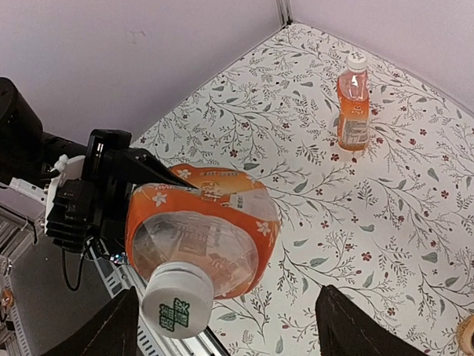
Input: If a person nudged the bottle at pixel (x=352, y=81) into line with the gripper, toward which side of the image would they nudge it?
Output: left
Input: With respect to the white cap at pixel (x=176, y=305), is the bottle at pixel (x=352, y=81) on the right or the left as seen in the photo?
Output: right
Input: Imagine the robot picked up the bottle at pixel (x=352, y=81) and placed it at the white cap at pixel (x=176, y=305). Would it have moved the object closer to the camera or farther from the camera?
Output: closer
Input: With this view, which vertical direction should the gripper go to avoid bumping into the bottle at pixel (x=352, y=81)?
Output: down
